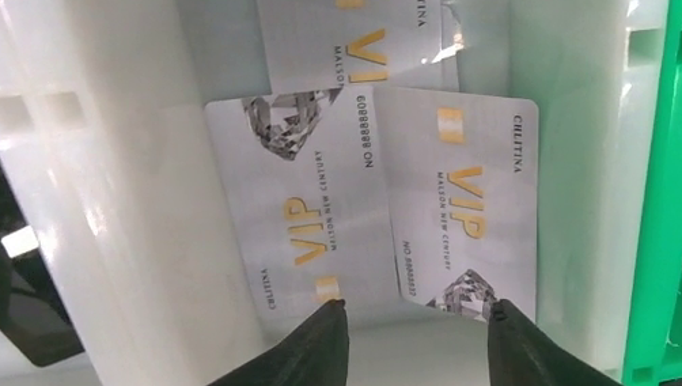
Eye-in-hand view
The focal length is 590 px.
**Question:** Taking pixel (541, 369) as the reference, how far behind it is the white tray near (567, 108) in depth?
**Answer:** About 0.046 m further away.

**Question:** Looking at this photo, what's the depth of pixel (383, 36)?
**Answer:** Somewhere near 0.184 m.

**Question:** What's the camera depth reading for pixel (322, 261)?
**Answer:** I'd estimate 0.217 m.

**Question:** From this vantage point, how far off is pixel (363, 55)?
**Answer:** Depth: 0.186 m.

**Question:** how far away is the white tray near (567, 108) from pixel (541, 369)
**Answer:** Estimated: 0.070 m.

**Question:** what depth is pixel (420, 4) at
**Answer:** Around 0.181 m.

**Question:** how far between pixel (385, 132) and pixel (322, 261)
**Answer:** It's about 0.054 m.

